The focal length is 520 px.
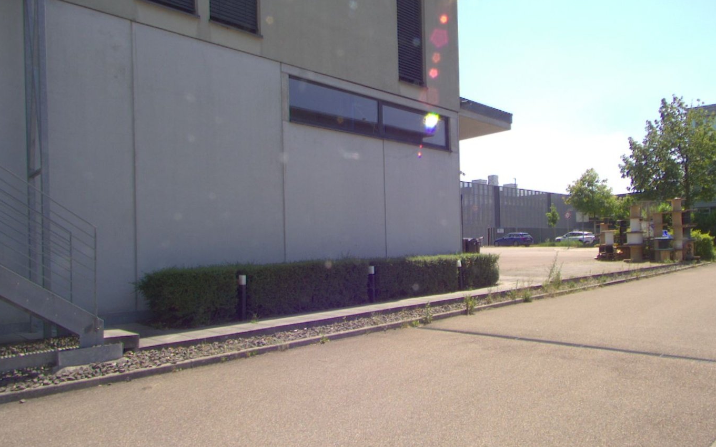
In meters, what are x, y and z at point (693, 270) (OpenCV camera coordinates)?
(13.56, 1.82, 19.81)

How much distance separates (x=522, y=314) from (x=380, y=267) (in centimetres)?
299

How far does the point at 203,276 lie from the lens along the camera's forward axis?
26.9 ft

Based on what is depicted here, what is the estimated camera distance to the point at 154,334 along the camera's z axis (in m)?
7.56

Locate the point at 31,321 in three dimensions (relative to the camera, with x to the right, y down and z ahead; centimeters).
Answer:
(-461, 134, 769)

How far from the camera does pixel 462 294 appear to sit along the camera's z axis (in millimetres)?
11838

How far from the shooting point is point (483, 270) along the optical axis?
1318 cm

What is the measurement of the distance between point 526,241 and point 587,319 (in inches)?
1773

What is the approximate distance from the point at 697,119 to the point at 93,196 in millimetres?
38923

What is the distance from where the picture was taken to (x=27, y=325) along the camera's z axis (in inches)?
304

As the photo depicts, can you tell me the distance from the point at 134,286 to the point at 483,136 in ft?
41.2

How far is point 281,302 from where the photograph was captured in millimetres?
9179

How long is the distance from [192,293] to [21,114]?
3.43 meters

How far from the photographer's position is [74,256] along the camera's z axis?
7446mm

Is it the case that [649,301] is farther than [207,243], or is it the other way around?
[649,301]

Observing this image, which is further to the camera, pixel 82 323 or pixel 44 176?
pixel 44 176

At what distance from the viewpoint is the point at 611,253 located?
24.8m

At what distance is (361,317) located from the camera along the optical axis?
900cm

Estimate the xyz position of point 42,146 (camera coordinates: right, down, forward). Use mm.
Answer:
(-4246, -996, 7401)

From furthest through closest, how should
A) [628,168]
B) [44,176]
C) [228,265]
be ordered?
[628,168] > [228,265] > [44,176]

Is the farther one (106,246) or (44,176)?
(106,246)

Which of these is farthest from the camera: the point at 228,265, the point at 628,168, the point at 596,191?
the point at 596,191

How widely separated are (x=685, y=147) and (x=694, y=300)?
1203 inches
